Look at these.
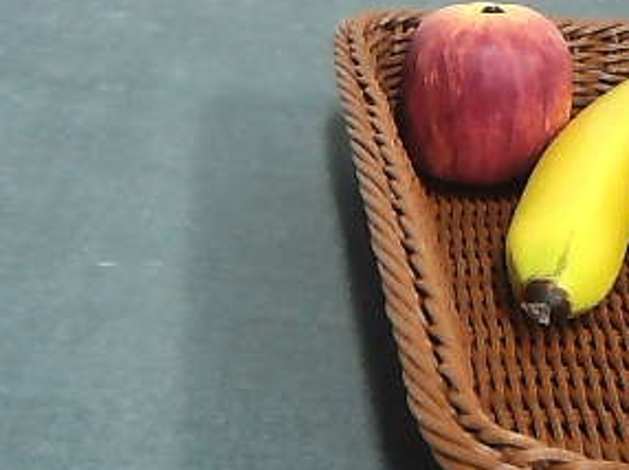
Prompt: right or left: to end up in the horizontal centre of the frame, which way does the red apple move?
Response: left

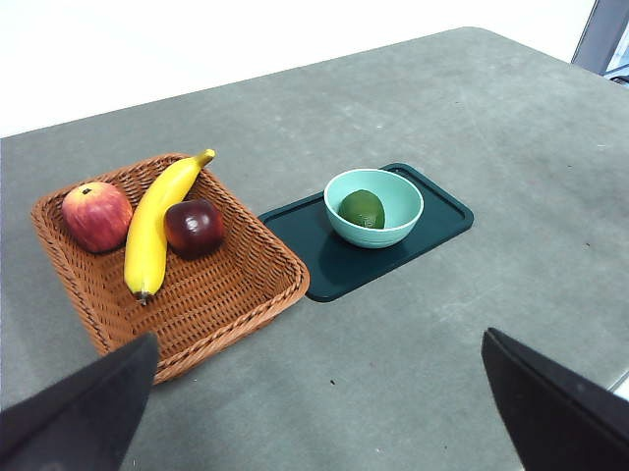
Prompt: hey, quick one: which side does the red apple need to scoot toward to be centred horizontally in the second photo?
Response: right

